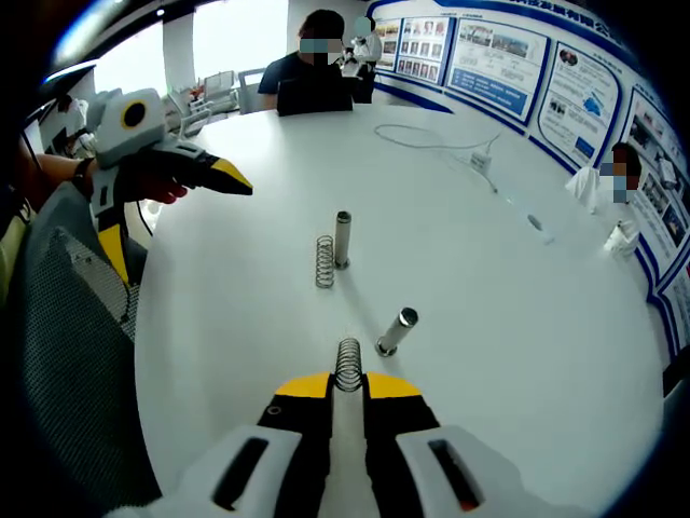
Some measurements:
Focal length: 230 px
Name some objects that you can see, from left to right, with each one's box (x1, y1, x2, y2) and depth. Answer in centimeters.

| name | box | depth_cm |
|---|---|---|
| gray mesh chair | [167, 91, 211, 139] | 152.2 |
| gray mesh chair | [238, 68, 265, 114] | 91.0 |
| black laptop | [277, 77, 354, 117] | 49.2 |

